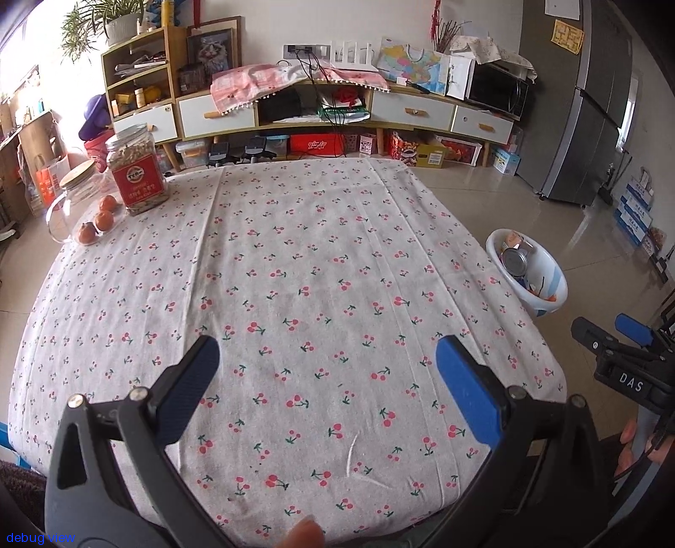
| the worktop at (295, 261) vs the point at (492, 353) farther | The worktop at (295, 261). |
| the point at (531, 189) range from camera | 129.6 cm. |
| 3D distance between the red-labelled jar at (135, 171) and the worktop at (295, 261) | 32.2 cm. |
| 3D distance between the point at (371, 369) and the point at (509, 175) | 182.7 cm. |
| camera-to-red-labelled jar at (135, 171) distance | 32.7 cm. |
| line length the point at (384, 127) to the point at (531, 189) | 112.0 cm. |
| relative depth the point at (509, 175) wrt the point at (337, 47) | 38.8 cm. |
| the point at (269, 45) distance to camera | 97.5 cm. |
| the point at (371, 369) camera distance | 22.4 cm. |
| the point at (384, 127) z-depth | 117.0 cm. |
